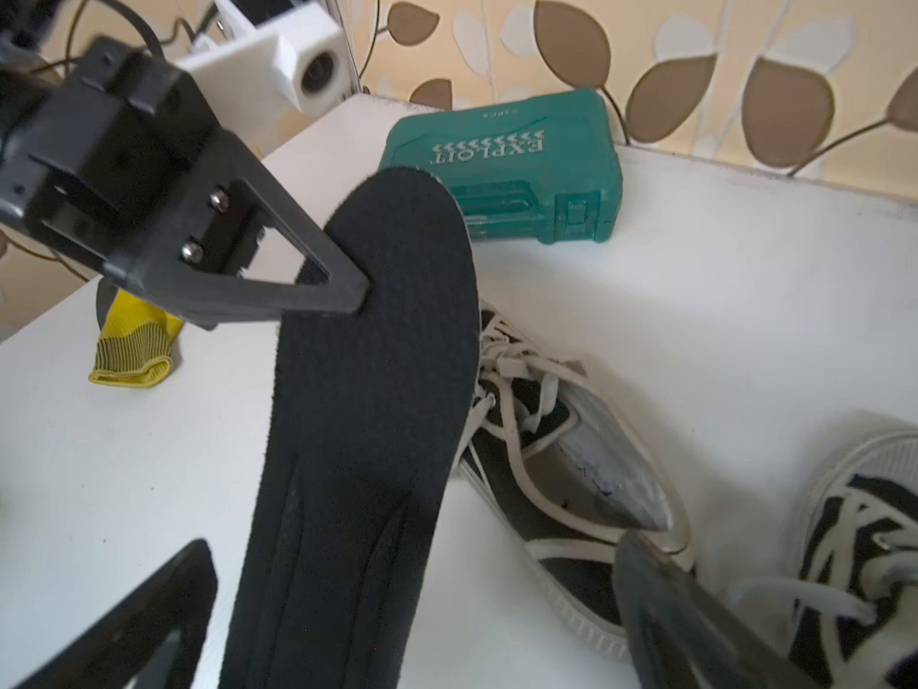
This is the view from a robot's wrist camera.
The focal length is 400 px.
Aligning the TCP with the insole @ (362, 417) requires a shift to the left.
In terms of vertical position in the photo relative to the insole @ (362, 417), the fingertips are further down.
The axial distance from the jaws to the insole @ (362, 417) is 5.8cm.
